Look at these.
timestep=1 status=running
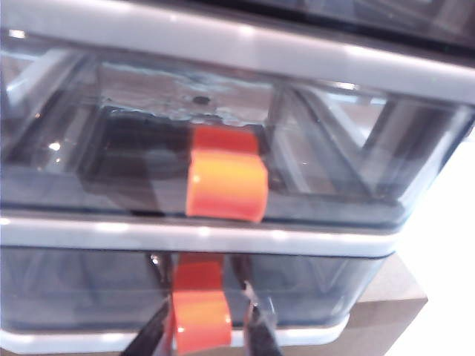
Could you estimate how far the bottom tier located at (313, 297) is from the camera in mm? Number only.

129

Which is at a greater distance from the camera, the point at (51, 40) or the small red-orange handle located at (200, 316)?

small red-orange handle located at (200, 316)

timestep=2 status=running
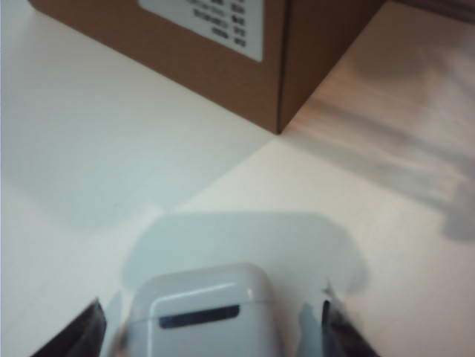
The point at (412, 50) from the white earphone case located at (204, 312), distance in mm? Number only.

160

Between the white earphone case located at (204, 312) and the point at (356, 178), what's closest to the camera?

white earphone case located at (204, 312)

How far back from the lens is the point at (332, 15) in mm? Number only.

131

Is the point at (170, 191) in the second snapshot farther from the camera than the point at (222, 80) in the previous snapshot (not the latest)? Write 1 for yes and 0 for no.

1

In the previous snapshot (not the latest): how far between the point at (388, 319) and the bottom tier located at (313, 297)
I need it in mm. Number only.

64

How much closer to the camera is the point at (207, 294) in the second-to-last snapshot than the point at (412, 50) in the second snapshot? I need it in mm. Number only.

61

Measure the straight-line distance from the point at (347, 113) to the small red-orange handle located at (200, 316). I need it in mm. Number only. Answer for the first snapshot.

73

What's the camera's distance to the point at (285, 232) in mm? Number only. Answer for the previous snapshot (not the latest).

103

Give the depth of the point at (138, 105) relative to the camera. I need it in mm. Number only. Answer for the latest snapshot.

163

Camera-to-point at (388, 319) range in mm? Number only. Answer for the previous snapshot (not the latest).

167

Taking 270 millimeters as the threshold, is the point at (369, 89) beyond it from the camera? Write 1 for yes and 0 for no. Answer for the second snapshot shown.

0

